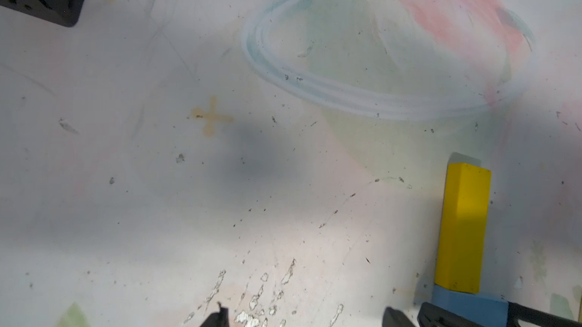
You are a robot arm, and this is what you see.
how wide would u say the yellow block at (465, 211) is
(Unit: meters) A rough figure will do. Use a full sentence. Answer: The width across the yellow block at (465, 211) works out to 0.03 meters.
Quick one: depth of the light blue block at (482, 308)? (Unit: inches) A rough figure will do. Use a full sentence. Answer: Seen from the camera, the light blue block at (482, 308) lies at a depth of 7 inches.
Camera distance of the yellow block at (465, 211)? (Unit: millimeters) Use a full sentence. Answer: Seen from the camera, the yellow block at (465, 211) lies at a depth of 191 millimeters.
